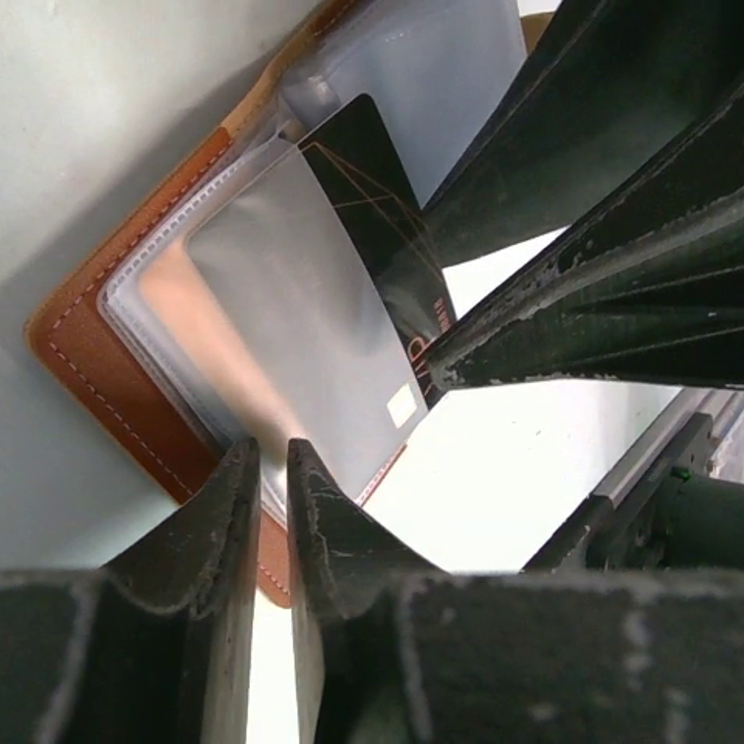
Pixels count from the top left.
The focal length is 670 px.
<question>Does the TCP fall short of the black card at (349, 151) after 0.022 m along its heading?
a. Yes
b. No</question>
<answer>a. Yes</answer>
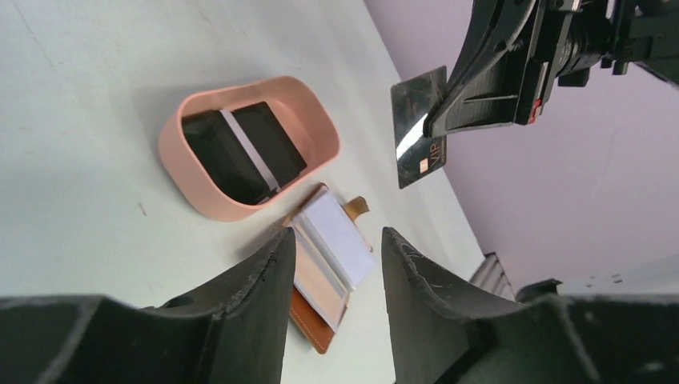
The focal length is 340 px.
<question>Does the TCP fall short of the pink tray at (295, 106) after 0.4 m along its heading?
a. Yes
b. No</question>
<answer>b. No</answer>
